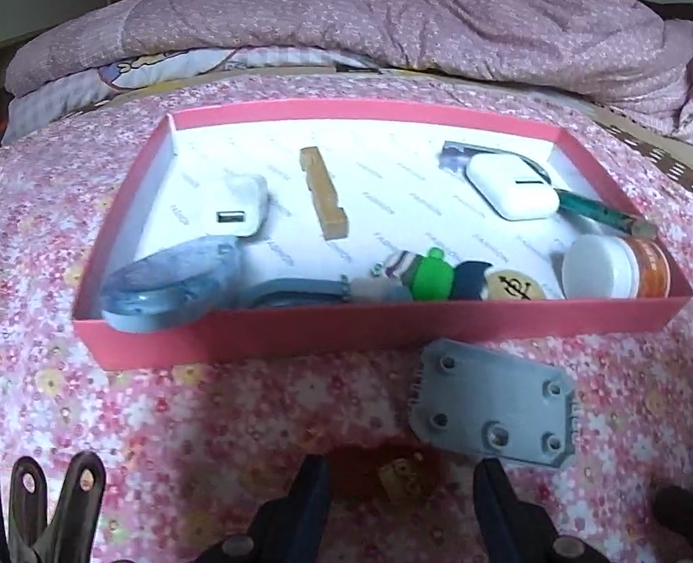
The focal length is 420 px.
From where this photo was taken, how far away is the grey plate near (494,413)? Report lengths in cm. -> 13.9 centimeters
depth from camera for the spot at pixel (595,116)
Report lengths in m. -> 0.630 meters
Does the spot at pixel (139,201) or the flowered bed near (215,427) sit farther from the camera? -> The spot at pixel (139,201)
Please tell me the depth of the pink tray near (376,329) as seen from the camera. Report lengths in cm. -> 14.8 centimeters
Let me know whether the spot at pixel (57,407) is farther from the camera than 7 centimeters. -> Yes
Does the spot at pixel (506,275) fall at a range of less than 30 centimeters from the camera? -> Yes
